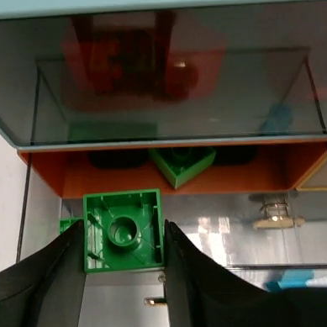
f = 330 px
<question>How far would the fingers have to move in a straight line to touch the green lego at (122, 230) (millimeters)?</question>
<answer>11 mm</answer>
